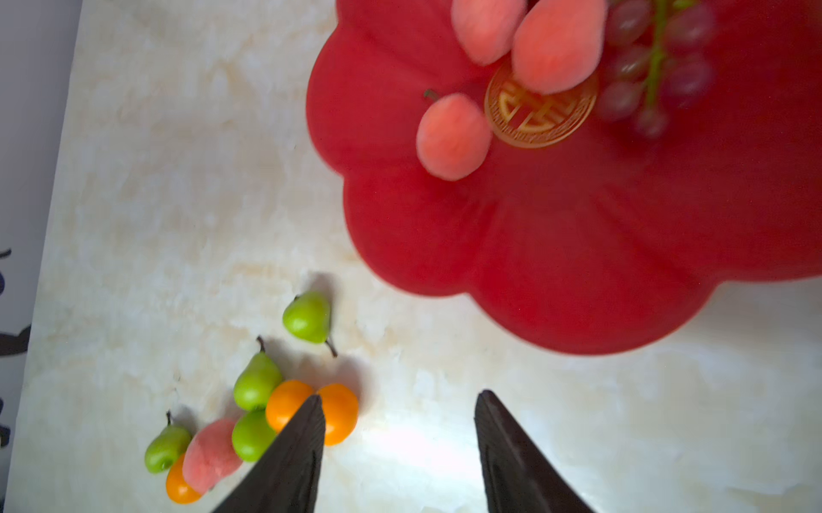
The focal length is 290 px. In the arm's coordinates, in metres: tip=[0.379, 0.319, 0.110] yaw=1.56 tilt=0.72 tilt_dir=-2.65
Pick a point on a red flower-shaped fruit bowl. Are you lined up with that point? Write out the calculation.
Red flower-shaped fruit bowl: pixel (578, 248)
Spot straight below the gripper: (455, 352)
Gap right in the picture ≈ 0.067 m
Gap up in the picture ≈ 0.055 m
Picture right, in the arm's axes = (cos(yaw), sin(yaw)) = (cos(1.56), sin(1.56)) = (0.011, 1.000)
Picture up, in the arm's axes = (-sin(yaw), cos(yaw)) = (-1.000, 0.011)
Move = gap right * picture right + gap up * picture up = 0.067 * (0.011, 1.000) + 0.055 * (-1.000, 0.011) = (-0.054, 0.068) m
Goal = tip + move = (0.379, 0.319) + (-0.054, 0.068) = (0.325, 0.387) m
Length of the move = sqrt((-0.054)^2 + 0.068^2) = 0.087 m
Lined up (within 0.02 m)? 0.087 >= 0.02, so no
